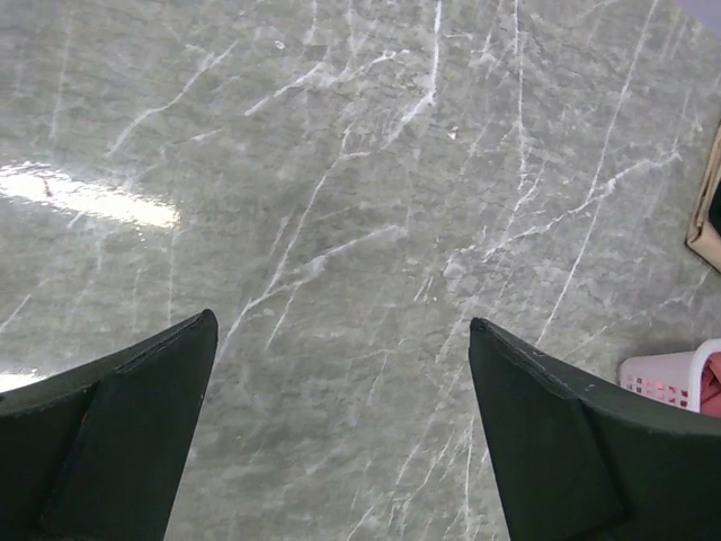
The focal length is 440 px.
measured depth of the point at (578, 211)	49.8 centimeters
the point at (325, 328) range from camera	37.0 centimeters
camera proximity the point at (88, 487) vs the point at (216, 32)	the point at (88, 487)
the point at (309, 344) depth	36.5 centimeters
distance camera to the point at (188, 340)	12.5 centimeters
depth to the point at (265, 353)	34.9 centimeters
